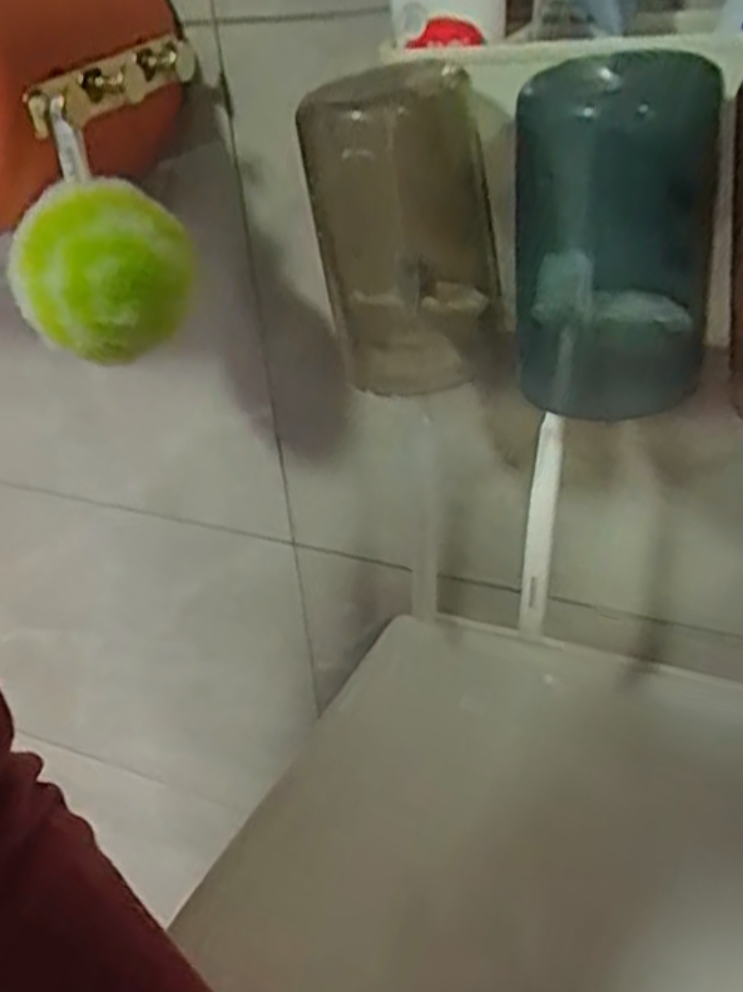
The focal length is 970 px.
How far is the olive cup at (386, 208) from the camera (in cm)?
39.1
